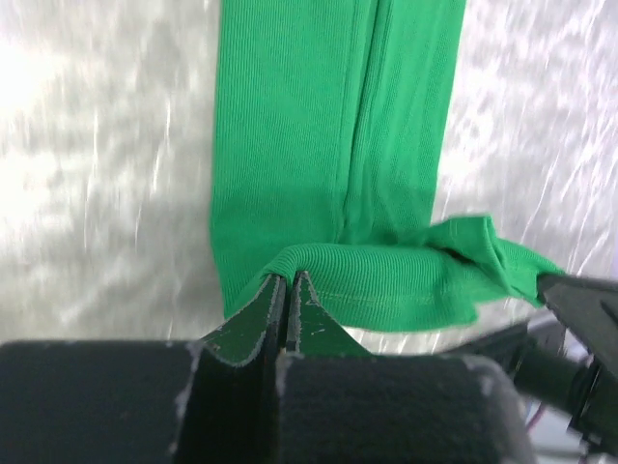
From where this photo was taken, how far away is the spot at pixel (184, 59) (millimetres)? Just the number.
193
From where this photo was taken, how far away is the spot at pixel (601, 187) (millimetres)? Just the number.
495
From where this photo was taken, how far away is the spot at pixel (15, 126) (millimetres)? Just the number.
160
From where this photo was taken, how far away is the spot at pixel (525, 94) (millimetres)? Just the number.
365
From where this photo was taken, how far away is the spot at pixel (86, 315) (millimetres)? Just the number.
187
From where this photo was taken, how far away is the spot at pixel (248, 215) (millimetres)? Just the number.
222
